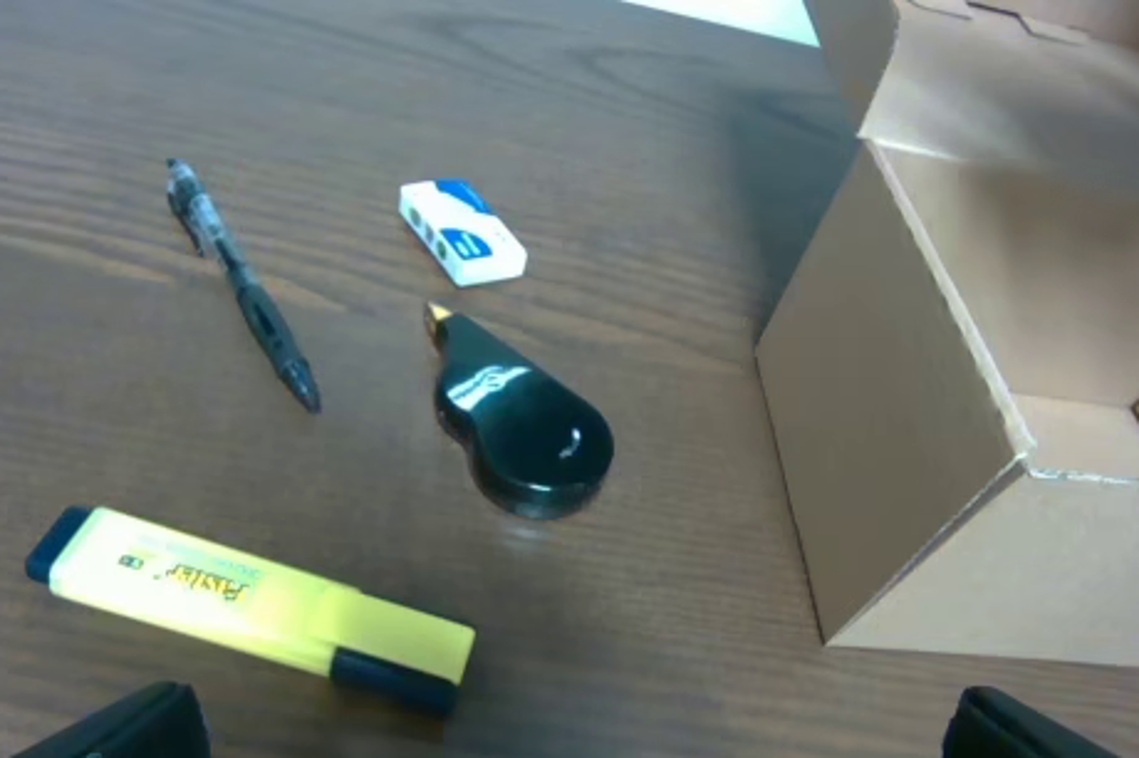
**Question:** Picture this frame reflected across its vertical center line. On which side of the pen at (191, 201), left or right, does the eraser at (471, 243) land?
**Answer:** Left.

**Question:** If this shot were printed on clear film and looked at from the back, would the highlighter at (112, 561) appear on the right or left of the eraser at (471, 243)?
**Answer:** Right.

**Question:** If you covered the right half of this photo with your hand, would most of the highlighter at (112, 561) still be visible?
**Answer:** Yes.

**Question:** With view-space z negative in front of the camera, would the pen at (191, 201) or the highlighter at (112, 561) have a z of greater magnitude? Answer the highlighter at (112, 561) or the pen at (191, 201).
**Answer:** The pen.

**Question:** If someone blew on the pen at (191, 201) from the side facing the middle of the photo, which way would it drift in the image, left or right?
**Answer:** Left.

